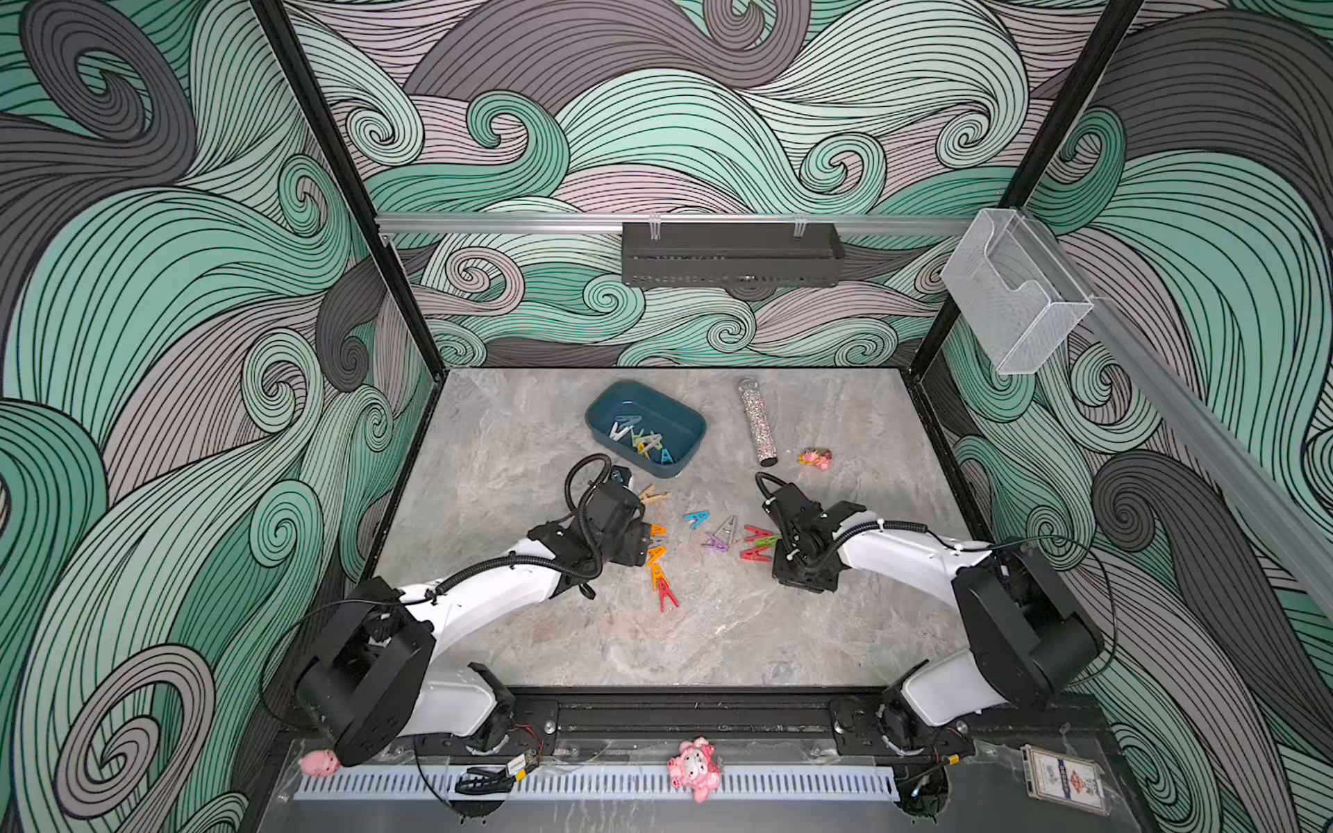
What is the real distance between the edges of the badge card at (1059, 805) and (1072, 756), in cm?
6.5
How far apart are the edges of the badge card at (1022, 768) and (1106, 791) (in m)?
0.104
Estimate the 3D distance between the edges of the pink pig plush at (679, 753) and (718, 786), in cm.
6.3
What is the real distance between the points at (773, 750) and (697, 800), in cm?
13.2
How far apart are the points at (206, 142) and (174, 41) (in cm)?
10.5
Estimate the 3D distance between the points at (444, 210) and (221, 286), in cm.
41.5
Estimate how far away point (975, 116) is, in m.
0.837
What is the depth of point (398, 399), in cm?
109.9
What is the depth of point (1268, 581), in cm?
56.2
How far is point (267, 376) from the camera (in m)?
0.736
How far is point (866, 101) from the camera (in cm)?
82.5
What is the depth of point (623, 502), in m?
0.676
